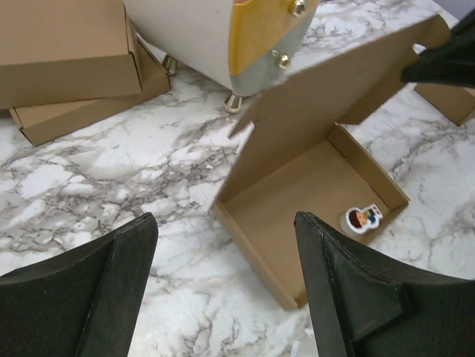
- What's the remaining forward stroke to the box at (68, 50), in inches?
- 9.9 in
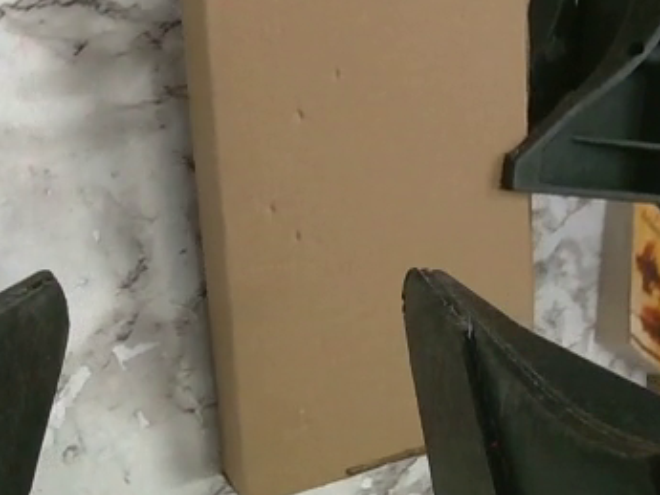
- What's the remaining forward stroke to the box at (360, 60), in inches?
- 4.8 in
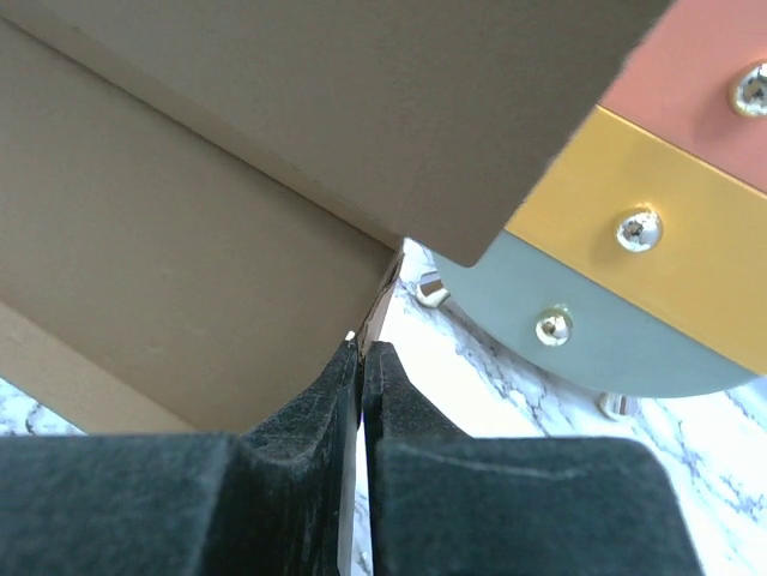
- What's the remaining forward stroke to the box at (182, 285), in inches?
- 1.5 in
